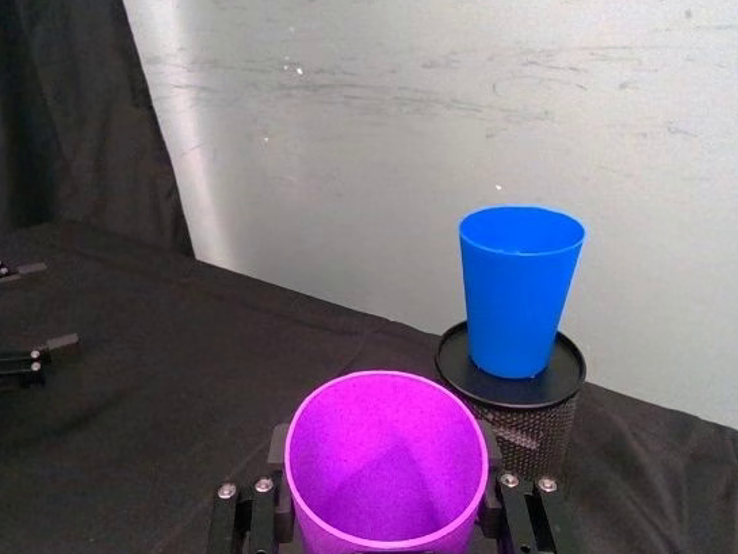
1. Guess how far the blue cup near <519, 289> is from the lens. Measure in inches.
~10.4 in
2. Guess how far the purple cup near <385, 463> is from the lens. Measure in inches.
~6.7 in
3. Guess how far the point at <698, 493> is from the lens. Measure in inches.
~13.5 in
